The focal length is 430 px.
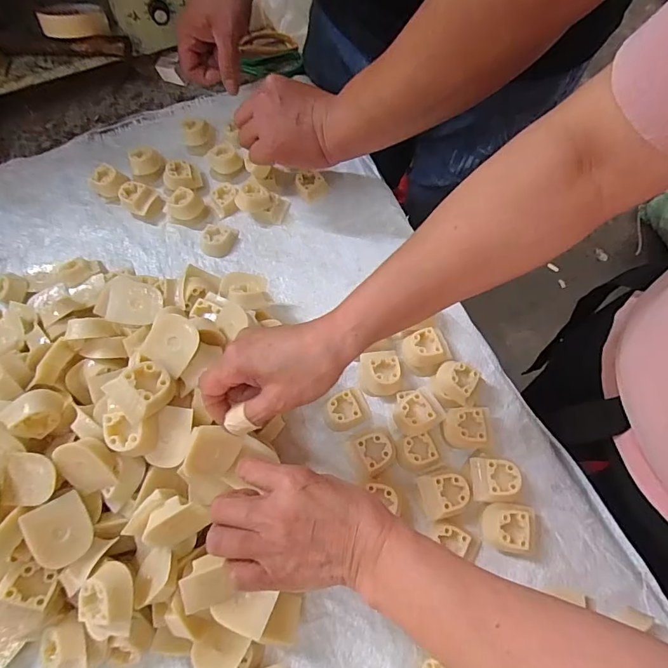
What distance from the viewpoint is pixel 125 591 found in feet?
1.020

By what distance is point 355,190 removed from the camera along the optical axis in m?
0.559

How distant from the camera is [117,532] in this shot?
0.349 metres

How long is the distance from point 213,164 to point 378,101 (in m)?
0.277

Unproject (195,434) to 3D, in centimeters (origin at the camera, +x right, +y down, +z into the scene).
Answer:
(-10.1, 7.3, 31.7)

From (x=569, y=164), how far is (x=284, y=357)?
0.205m

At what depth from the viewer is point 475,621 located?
220 mm

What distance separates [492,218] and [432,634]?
9.24 inches

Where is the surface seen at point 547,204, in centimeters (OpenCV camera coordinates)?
(12.7, -7.7, 25.8)

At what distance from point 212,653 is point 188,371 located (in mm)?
220

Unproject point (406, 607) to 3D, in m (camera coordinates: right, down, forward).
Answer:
(0.041, 0.154, 0.244)

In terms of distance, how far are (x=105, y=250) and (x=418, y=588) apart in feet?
1.666

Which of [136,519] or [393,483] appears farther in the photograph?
[393,483]

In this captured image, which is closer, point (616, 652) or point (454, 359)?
point (616, 652)

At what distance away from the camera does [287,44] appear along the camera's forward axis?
2.200 ft

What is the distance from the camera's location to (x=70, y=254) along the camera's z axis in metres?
0.540

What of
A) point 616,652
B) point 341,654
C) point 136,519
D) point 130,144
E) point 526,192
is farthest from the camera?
point 130,144

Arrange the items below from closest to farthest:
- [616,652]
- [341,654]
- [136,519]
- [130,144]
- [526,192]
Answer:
[616,652], [526,192], [136,519], [341,654], [130,144]

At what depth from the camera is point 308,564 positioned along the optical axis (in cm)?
27.2

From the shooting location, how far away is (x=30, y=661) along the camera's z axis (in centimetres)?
37.2

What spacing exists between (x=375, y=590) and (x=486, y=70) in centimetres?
34.6

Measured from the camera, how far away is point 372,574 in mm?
266
